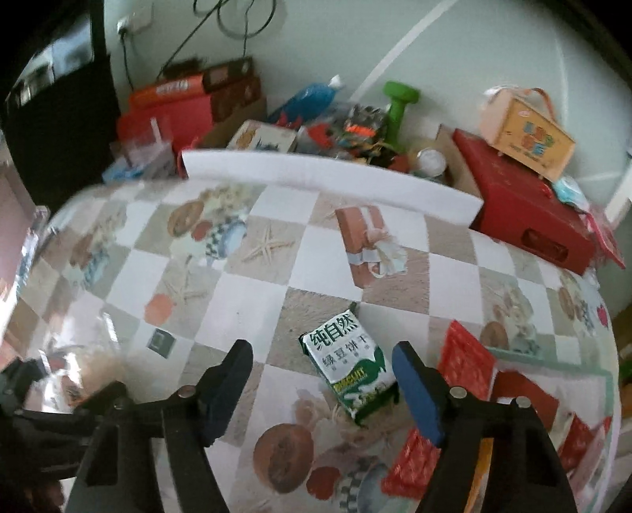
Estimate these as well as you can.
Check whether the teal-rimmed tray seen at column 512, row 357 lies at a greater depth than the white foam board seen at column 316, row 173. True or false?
False
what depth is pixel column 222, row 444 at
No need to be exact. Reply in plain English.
Close to 5 in.
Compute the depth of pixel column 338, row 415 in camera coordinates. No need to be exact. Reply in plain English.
Around 6 in.
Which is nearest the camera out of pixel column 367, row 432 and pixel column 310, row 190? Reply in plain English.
Pixel column 367, row 432 is nearer the lens.
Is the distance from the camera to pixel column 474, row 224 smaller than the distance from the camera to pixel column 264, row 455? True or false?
False
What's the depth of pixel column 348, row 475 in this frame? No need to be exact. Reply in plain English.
5 in, roughly.
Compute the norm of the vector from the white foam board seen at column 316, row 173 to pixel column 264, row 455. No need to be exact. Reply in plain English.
Best guess: 11 in.
